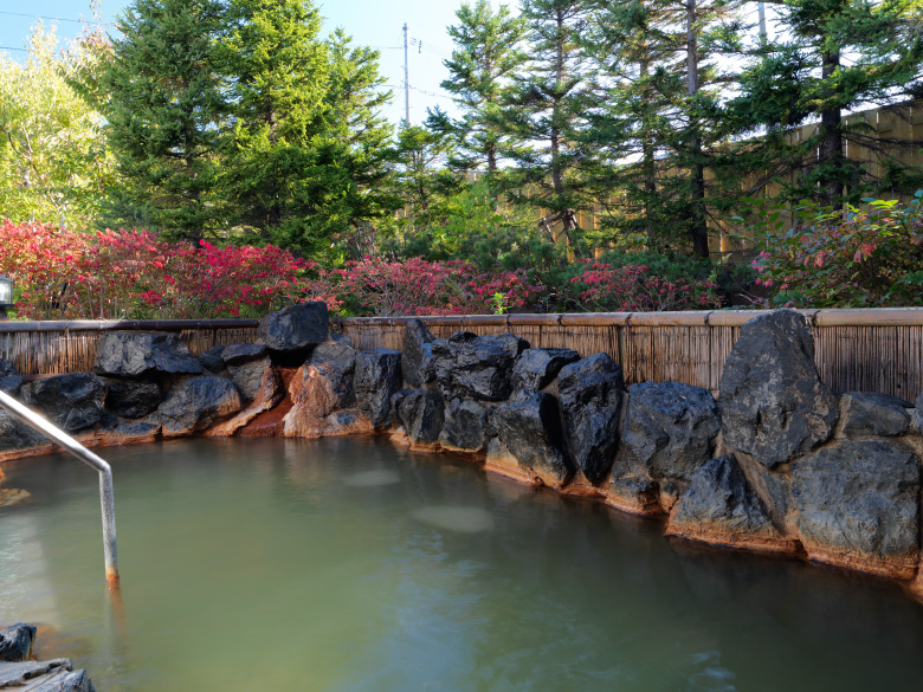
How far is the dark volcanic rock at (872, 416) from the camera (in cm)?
335.9
